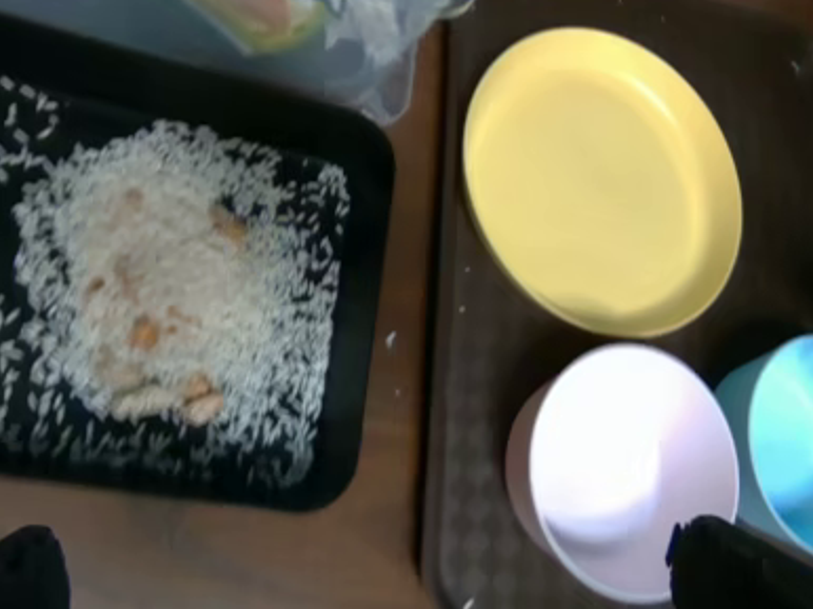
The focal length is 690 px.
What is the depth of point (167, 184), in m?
0.326
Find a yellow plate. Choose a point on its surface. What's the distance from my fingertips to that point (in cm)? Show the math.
Where the fingertips would meet: at (356, 557), depth ≈ 9.5 cm
Yellow plate: at (603, 190), depth ≈ 40.6 cm
Ahead = object depth - fingertip depth = 40.6 - 9.5 = 31.1 cm
Right of the fingertips ≈ 14.3 cm
Down from the fingertips ≈ -10.7 cm
Total distance = √(ahead² + right² + down²) = √(31.1² + 14.3² + (-10.7)²) = 35.9 cm
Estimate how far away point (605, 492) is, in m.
0.366
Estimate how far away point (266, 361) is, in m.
0.326
